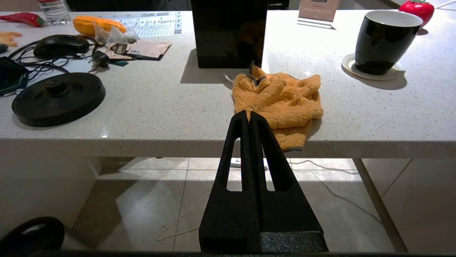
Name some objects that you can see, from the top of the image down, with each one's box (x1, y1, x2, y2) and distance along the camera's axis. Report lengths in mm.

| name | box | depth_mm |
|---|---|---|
| black box | [191, 0, 268, 68] | 439 |
| black mug | [355, 10, 423, 75] | 399 |
| red chili pepper | [0, 12, 45, 27] | 687 |
| yellow toy corn | [73, 16, 126, 36] | 596 |
| black computer mouse | [33, 35, 89, 59] | 526 |
| white coaster | [342, 53, 405, 81] | 495 |
| orange cloth | [232, 65, 323, 152] | 365 |

